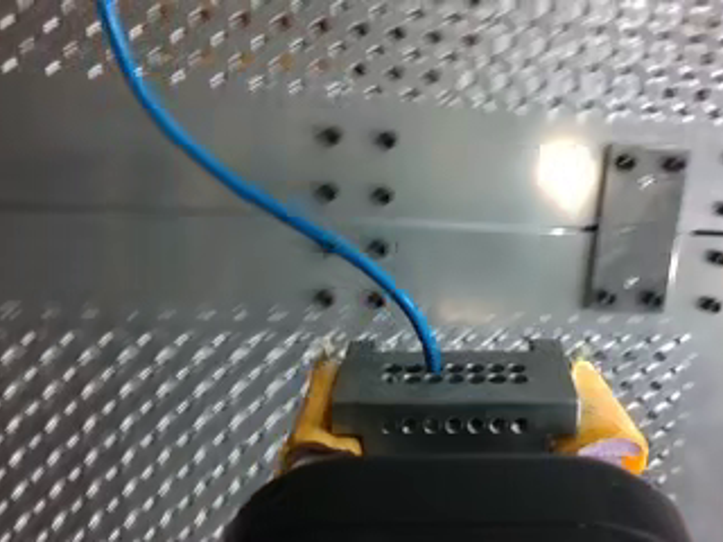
1. How wide does the hand have to open to take the small rectangular metal plate at (638,226)? Roughly is fine. Answer in a sentence.
The breadth of the small rectangular metal plate at (638,226) is about 0.05 m.
2. How long would the small rectangular metal plate at (638,226) be if I held it up to a ruler? Roughly is fine. Answer in a sentence.
The physical length of the small rectangular metal plate at (638,226) comes to roughly 0.10 m.
3. What distance is the small rectangular metal plate at (638,226) from the camera at? Roughly is fine. Answer in a sentence.
In camera coordinates, the small rectangular metal plate at (638,226) has a depth of 0.41 m.
